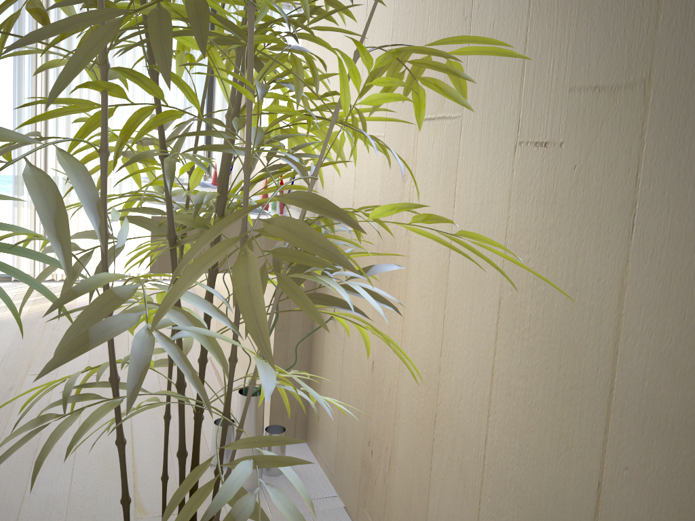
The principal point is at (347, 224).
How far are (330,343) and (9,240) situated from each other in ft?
44.1

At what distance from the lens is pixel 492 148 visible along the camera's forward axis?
108cm

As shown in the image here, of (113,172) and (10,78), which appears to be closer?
(113,172)

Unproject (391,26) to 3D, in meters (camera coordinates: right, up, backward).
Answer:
(0.11, 0.49, -1.50)

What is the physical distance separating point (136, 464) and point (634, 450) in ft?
5.13

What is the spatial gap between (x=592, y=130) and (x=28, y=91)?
3901 mm

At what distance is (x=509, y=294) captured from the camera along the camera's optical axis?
1.02 m

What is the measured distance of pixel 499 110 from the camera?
3.48ft

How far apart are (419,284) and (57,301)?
2.91 ft

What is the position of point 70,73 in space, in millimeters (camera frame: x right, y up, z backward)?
(-186, 101, -404)

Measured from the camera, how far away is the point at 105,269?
0.68 meters

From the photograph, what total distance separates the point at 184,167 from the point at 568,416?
0.66 metres

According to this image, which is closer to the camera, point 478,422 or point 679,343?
point 679,343

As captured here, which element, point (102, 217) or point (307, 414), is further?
point (307, 414)

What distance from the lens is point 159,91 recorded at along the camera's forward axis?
2.15 ft

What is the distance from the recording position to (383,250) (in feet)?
4.96

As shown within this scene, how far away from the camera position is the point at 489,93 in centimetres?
109

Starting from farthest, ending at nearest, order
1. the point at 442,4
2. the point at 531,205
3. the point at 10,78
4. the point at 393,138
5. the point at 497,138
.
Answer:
the point at 10,78 → the point at 393,138 → the point at 442,4 → the point at 497,138 → the point at 531,205

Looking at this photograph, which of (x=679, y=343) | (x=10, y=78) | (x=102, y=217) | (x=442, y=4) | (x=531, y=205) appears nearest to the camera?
(x=102, y=217)

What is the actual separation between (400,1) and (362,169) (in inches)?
17.5

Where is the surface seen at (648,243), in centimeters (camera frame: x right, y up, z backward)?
(38, -2, -76)

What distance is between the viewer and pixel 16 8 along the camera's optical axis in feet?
12.3

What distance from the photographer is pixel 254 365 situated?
226cm
